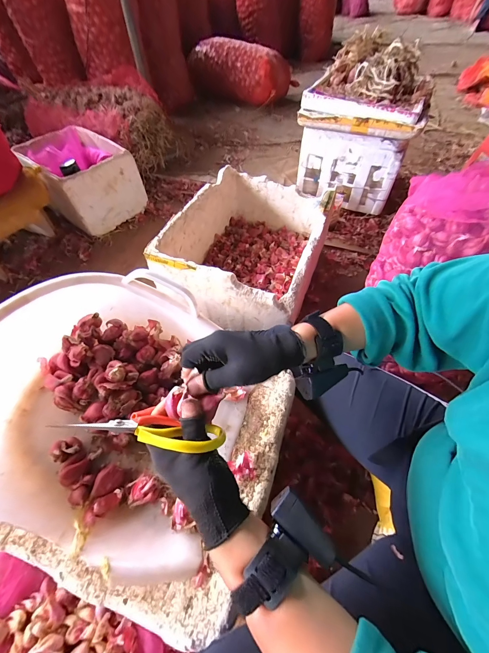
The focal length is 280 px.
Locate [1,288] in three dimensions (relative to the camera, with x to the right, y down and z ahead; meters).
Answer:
(-0.903, -0.142, 1.027)

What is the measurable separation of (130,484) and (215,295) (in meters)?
0.487

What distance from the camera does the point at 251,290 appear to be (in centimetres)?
71.9

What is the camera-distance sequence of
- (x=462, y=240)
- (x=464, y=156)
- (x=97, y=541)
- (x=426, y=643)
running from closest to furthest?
(x=426, y=643)
(x=97, y=541)
(x=462, y=240)
(x=464, y=156)

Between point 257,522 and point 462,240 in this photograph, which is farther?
point 462,240

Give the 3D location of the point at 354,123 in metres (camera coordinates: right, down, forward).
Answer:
(0.406, -0.745, 1.017)

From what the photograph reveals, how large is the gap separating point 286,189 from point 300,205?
0.082 meters

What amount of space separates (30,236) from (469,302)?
5.079 feet

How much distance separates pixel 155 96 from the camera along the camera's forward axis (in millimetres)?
1386

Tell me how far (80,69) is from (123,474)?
2.215 metres

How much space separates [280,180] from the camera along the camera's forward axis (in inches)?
58.38

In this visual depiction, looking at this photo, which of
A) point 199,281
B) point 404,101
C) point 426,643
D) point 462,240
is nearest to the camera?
point 426,643

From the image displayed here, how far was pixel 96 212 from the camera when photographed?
1.159 meters

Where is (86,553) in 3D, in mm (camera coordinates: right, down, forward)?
(-197, 282, 343)

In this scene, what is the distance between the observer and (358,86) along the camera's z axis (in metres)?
1.083

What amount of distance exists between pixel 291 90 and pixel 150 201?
5.682 feet

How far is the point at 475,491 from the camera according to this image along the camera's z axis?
0.250m

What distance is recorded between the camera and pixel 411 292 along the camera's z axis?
0.348 m

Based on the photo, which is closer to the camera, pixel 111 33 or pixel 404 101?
pixel 404 101

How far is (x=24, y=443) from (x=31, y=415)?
0.047 meters

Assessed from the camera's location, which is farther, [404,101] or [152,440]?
[404,101]

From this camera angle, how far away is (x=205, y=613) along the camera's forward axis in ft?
1.121

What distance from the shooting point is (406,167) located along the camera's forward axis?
5.152ft
